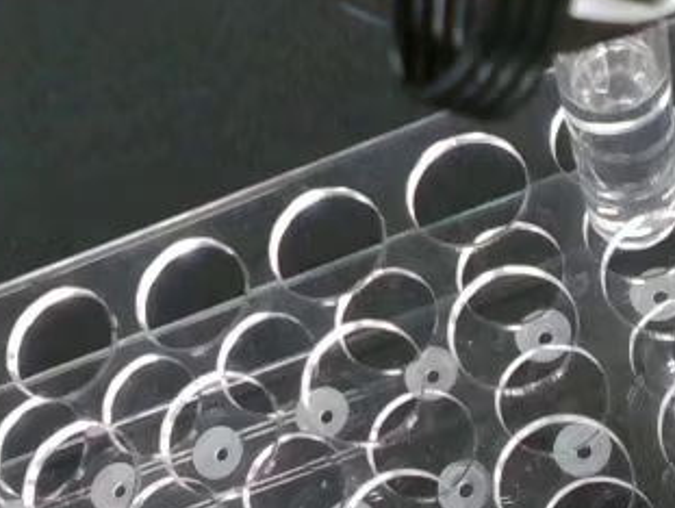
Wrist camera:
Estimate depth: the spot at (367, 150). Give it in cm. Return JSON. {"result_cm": 21.3}
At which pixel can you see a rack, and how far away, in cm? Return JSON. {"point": [374, 491], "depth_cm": 25.9}
